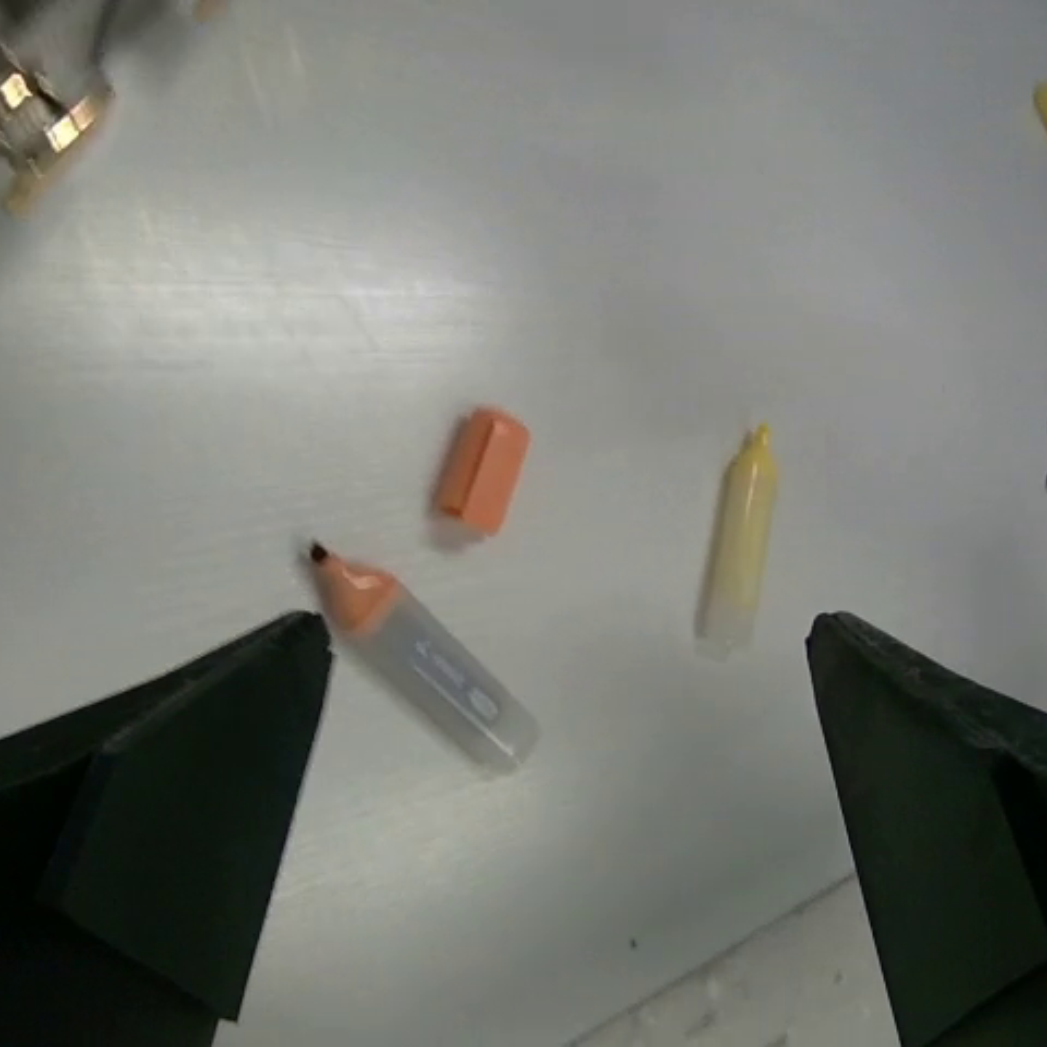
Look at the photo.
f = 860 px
How much jaw opening does the orange cap near 478,480 require? Give it in cm. Number only.
Answer: 2.5
What would the orange cap near 478,480 measure tip to tip? Give it in cm. Number only.
Answer: 4.1
How wide is the orange highlighter near 382,620, for grasping purposes? Give it in cm. Number only.
Answer: 2.5
How far does the orange cap near 478,480 lie from the point of view of this shot? Give it in cm. Number only.
Answer: 29.1
